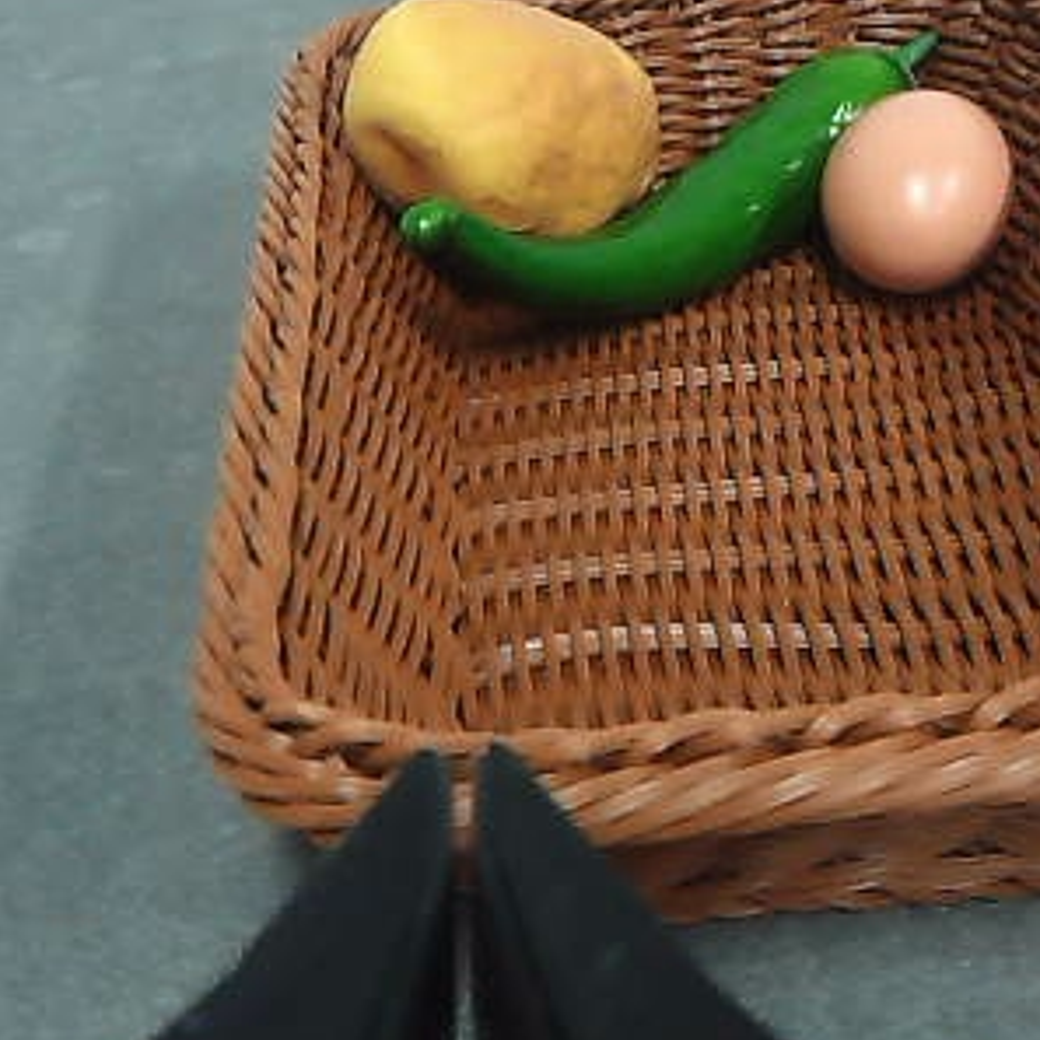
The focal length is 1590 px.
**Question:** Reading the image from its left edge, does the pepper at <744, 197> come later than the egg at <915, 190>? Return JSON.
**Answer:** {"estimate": "no"}

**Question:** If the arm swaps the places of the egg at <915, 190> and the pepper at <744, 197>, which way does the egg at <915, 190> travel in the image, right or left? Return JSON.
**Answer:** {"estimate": "left"}

